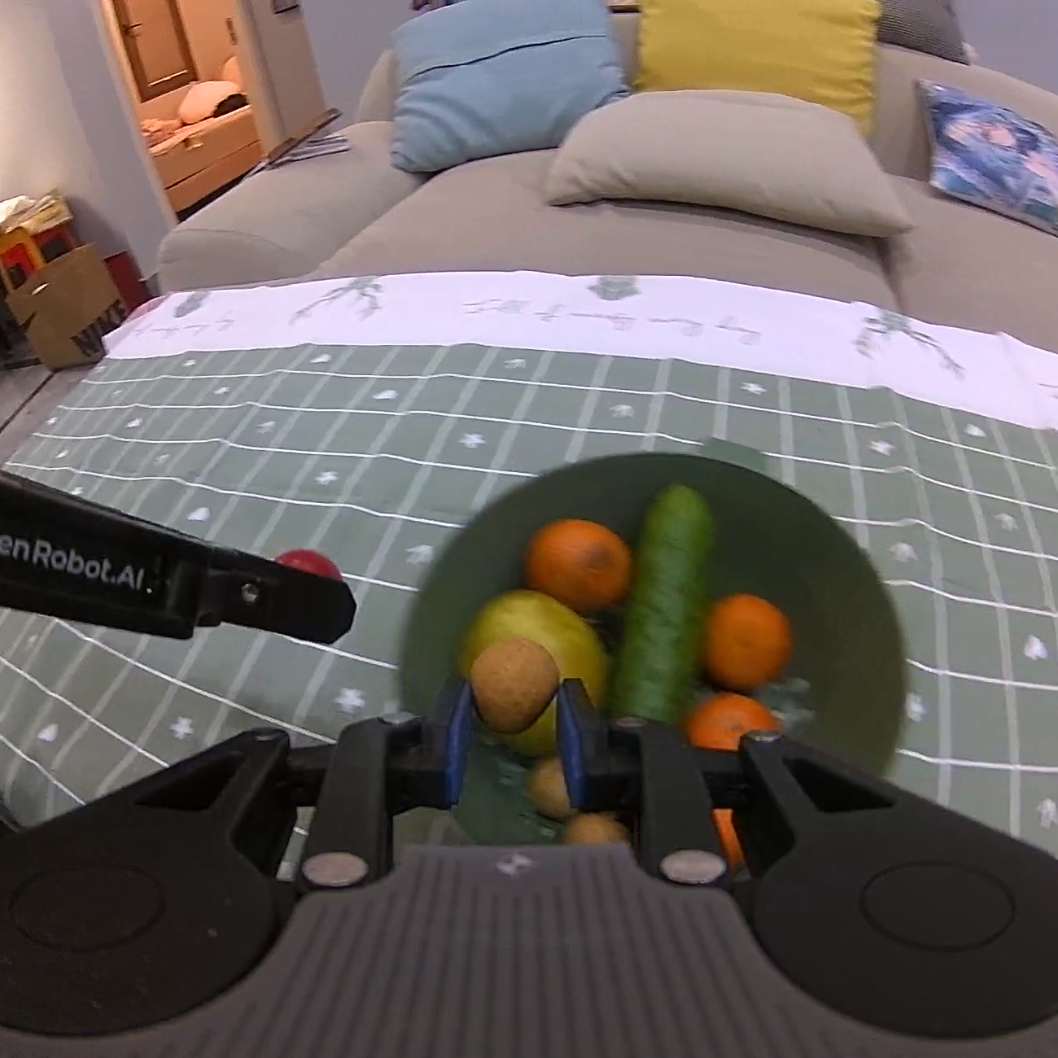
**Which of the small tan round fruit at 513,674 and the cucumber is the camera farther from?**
The cucumber

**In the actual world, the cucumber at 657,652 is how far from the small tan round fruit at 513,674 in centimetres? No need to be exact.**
12 cm

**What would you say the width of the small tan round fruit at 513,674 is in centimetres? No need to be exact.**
2 cm

